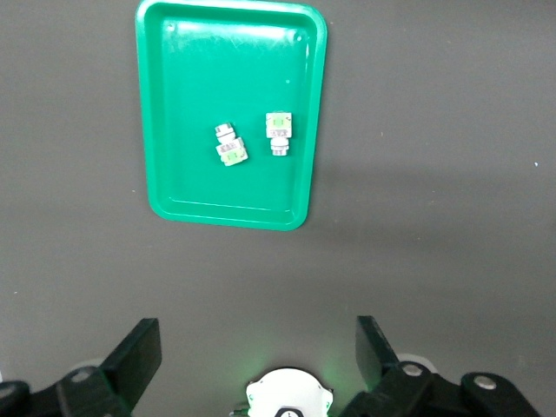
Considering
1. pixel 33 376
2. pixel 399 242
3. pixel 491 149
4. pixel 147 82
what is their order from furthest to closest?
pixel 33 376 → pixel 399 242 → pixel 491 149 → pixel 147 82

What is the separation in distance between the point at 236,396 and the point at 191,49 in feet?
2.313

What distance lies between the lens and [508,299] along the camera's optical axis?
24.32 inches

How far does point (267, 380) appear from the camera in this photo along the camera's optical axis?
2.315 feet

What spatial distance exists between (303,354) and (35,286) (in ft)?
1.847

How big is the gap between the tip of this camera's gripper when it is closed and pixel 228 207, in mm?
430

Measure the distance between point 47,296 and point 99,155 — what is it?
341mm

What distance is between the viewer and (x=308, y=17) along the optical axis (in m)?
0.445

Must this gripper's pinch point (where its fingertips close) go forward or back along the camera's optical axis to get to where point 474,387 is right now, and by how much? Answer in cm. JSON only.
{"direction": "back", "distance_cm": 6.9}

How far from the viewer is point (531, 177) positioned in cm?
53.3

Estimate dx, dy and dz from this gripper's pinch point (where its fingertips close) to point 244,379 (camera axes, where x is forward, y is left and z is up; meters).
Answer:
(0.567, 0.068, -0.302)

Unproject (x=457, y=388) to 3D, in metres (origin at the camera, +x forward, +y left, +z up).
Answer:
(0.104, -0.055, -0.055)

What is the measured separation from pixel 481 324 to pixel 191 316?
0.568 m

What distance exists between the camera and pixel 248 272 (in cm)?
63.1

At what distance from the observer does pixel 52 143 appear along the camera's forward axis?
0.561 metres

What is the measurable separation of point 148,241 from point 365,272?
1.322 feet

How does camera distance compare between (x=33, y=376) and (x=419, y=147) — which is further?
(x=33, y=376)

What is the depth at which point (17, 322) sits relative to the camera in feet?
2.337

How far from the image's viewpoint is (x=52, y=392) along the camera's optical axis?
0.103 m

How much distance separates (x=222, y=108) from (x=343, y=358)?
0.541 metres

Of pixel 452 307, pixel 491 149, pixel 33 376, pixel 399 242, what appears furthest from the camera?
pixel 33 376

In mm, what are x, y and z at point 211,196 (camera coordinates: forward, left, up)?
(577, 118, 27)

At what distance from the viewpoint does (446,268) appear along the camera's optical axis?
0.603 m

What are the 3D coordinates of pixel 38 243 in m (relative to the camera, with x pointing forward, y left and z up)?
(0.636, 0.461, -0.060)

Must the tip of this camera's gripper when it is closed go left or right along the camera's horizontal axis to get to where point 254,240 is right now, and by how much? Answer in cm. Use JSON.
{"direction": "left", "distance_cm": 3.7}

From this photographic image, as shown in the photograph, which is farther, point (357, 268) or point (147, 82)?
point (357, 268)

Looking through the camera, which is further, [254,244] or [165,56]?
[254,244]
